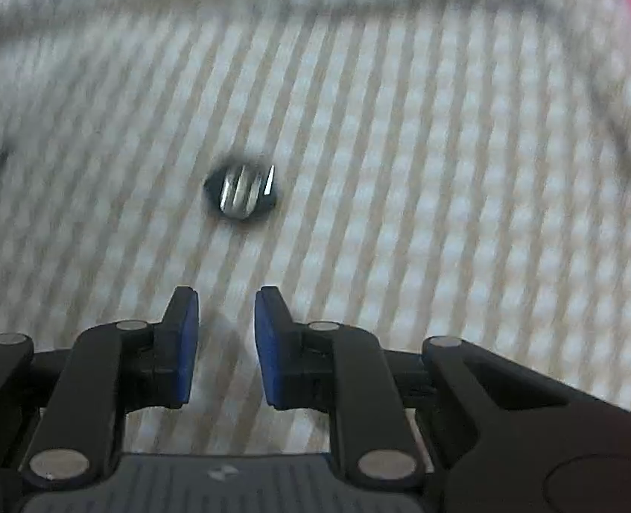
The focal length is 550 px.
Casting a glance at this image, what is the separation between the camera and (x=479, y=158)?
0.653 ft

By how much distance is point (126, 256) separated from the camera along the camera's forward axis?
20.0 cm

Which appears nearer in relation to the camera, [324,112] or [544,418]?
[544,418]

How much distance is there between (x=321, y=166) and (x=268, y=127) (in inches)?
1.09

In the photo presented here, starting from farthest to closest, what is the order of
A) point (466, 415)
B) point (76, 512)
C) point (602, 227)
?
point (602, 227) → point (466, 415) → point (76, 512)

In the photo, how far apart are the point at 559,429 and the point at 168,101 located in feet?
0.66

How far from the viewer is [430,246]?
0.626ft

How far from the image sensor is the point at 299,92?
21.7 cm

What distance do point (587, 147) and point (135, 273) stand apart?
0.583 ft

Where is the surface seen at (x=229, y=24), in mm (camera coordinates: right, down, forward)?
(-36, -101, 228)

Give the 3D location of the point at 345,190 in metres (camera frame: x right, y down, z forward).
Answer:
(0.011, -0.024, 0.202)

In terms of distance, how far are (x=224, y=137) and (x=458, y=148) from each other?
0.300ft

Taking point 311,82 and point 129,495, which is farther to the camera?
point 311,82

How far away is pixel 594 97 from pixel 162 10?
19.6cm

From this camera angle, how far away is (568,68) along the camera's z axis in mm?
205

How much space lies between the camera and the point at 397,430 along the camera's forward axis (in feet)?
0.23

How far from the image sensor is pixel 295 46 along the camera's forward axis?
0.22 m

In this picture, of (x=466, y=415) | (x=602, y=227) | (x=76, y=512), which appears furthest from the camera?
(x=602, y=227)

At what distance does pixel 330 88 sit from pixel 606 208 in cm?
11.8

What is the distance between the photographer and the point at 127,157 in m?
0.21

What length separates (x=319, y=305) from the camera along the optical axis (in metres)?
0.19

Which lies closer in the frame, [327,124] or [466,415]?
[466,415]

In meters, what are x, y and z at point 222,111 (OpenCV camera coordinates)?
(-0.037, -0.059, 0.219)
